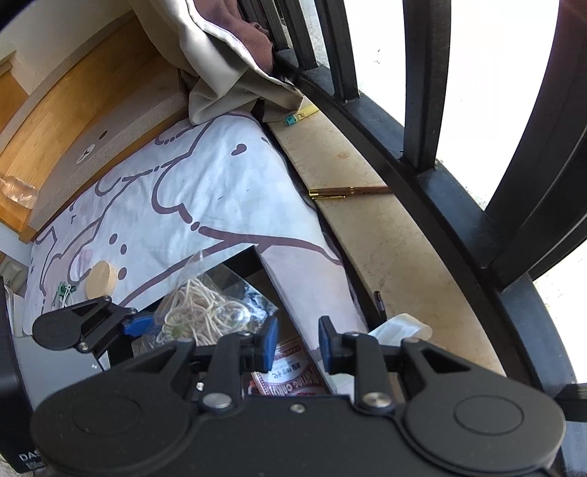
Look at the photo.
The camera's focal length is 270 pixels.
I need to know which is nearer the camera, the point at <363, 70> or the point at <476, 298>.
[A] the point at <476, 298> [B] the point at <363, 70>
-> A
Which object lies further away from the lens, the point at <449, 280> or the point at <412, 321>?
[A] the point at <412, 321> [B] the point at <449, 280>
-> B
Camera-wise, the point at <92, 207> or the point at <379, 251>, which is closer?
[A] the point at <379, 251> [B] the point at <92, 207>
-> A
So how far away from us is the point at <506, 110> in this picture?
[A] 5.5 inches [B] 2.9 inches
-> A
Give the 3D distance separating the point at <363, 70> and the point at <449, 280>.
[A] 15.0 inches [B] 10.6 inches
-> B
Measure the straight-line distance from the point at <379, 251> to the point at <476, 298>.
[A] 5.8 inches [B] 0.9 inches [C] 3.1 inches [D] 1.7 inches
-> A
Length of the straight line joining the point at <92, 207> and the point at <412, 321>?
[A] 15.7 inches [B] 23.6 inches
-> B
